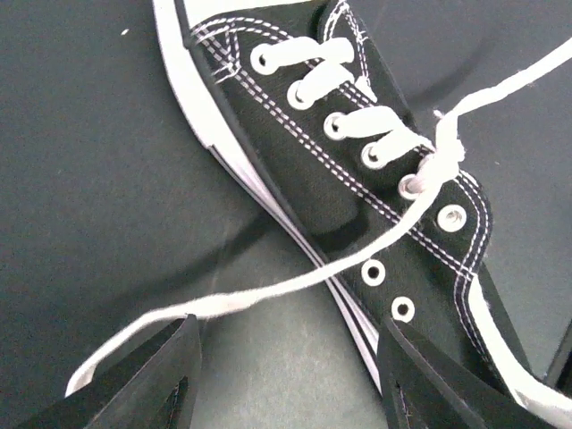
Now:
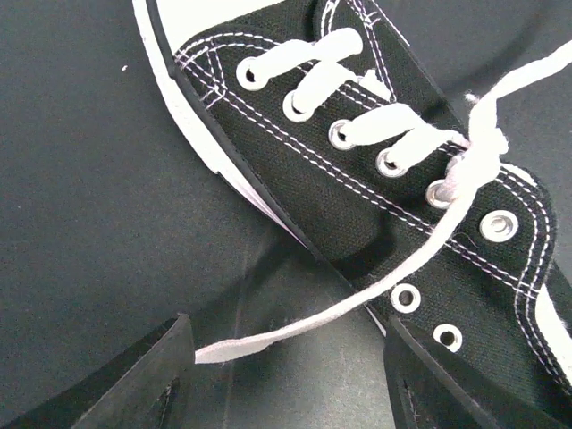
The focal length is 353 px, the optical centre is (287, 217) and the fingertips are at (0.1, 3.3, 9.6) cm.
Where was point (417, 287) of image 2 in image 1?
[383, 264]
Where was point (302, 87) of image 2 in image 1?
[307, 79]
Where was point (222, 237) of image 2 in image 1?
[206, 207]
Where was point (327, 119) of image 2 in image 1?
[324, 110]
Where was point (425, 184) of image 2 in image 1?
[399, 177]
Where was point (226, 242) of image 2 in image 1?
[209, 213]
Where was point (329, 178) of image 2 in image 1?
[318, 162]
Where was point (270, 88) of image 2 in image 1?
[278, 75]
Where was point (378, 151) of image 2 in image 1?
[364, 144]
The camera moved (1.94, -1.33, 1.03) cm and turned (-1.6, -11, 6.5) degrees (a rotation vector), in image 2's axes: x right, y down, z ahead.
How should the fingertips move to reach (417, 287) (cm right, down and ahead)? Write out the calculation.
Match in image 1: (383, 264)
Lens distortion: small
Without the rotation = (383, 264) rotated by (1.6, 11, -6.5) degrees = (465, 241)
Shift in x = 465 - 417 = 48 px
Pixels from centre = 465 - 287 = 178 px
Depth = (focal length * move right - pixels from centre * move ahead) / shift = (353 * 1.94 - 178 * 1.03) / 48 = (684.82 - 183.34) / 48 = 501.48 / 48 = 10.4 cm
Right of the camera = (x - centre x) * depth / focal length = (417 - 287) * 10.4 / 353 = 3.8 cm
Down from the camera = (y - centre y) * depth / focal length = (287 - 217) * 10.4 / 353 = 2.1 cm
Offset = (right, down, depth) - fingertips = (3.8, 2.1, 10.4) - (0.1, 3.3, 9.6) = (3.7, -1.2, 0.8) cm
Between the fingers? maybe
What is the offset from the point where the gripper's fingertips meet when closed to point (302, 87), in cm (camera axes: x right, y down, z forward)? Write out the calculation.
Match in image 1: (307, 79)
Lens distortion: small
Without the rotation = (307, 79) rotated by (1.6, 11, -6.5) degrees = (360, 58)
Shift in x = 360 - 302 = 58 px
Pixels from centre = 360 - 287 = 73 px
Depth = (focal length * move right - pixels from centre * move ahead) / shift = (353 * 1.94 - 73 * 1.03) / 58 = (684.82 - 75.19) / 58 = 609.63 / 58 = 10.5 cm
Right of the camera = (x - centre x) * depth / focal length = (302 - 287) * 10.5 / 353 = 0.4 cm
Down from the camera = (y - centre y) * depth / focal length = (87 - 217) * 10.5 / 353 = -3.9 cm
Offset = (right, down, depth) - fingertips = (0.4, -3.9, 10.5) - (0.1, 3.3, 9.6) = (0.3, -7.2, 0.9) cm
Between the fingers? no
